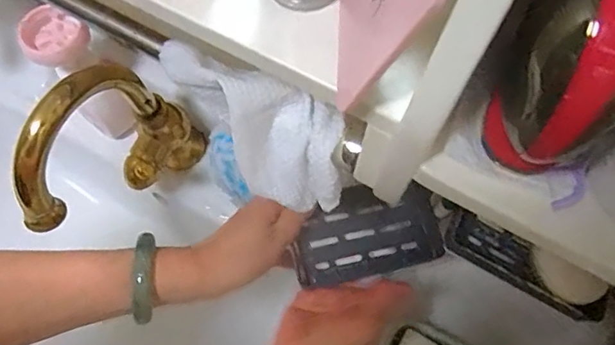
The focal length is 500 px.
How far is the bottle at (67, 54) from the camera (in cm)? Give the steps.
Endpoints: (25, 14), (134, 127)
Real size ≈ 17.7 cm
Size in the image = √((134 − 25)² + (127 − 14)²) = 157 px
Distance = focal length × real size ÷ size in the image = 500 × 17.7 ÷ 157 = 56.4 cm
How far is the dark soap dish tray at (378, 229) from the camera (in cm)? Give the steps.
Endpoints: (293, 251), (436, 218)
Real size ≈ 13.0 cm
Size in the image = √((436 − 293)² + (251 − 218)²) = 147 px
Distance = focal length × real size ÷ size in the image = 500 × 13.0 ÷ 147 = 44.2 cm
